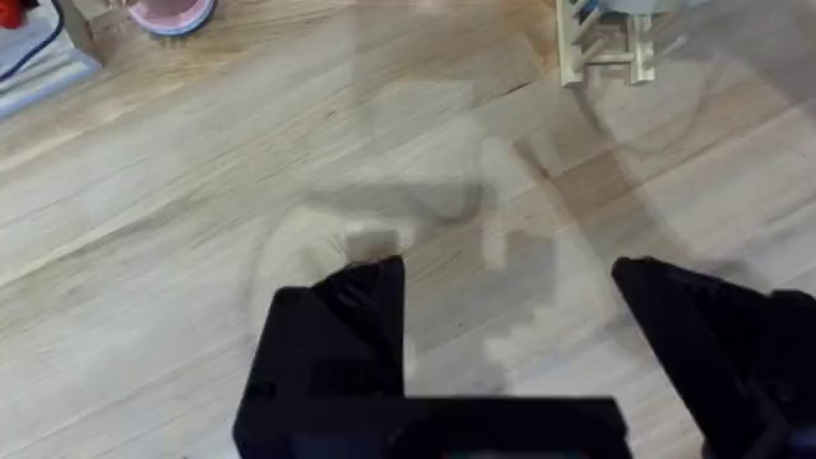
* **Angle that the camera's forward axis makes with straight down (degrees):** 3 deg
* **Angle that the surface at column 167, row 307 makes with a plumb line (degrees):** 90 deg
